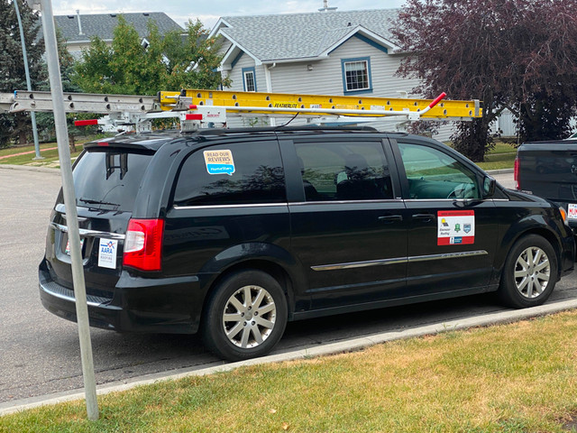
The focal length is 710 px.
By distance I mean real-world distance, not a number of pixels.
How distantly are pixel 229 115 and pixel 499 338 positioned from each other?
134 inches

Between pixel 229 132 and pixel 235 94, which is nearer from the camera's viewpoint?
pixel 229 132

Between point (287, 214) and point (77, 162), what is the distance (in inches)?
74.2

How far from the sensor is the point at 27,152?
4050cm

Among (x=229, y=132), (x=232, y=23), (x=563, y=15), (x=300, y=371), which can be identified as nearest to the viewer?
(x=300, y=371)

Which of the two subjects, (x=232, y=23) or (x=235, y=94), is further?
(x=232, y=23)

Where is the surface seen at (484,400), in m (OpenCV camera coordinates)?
(1.10, 1.03, 3.98)

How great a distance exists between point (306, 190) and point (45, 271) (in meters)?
2.29

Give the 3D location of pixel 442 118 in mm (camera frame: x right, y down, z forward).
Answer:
(1787, -1137, 8242)

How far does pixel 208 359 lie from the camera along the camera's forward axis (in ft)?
18.4

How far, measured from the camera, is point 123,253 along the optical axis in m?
5.07

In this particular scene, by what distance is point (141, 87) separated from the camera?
95.1 feet

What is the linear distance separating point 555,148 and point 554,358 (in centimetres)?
443

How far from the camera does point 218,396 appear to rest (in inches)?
169

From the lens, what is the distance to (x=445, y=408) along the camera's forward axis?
3.88 m

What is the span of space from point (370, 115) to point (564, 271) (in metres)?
2.55

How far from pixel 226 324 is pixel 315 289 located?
0.81m

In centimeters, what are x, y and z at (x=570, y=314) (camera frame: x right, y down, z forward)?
(240, 83, 604)

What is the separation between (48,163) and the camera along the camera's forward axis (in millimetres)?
31906

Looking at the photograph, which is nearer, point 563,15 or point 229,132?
point 229,132

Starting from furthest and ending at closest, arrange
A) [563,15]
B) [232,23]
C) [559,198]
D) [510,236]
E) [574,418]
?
1. [232,23]
2. [563,15]
3. [559,198]
4. [510,236]
5. [574,418]

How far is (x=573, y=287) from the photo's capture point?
777 centimetres

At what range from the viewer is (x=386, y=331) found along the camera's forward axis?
628cm
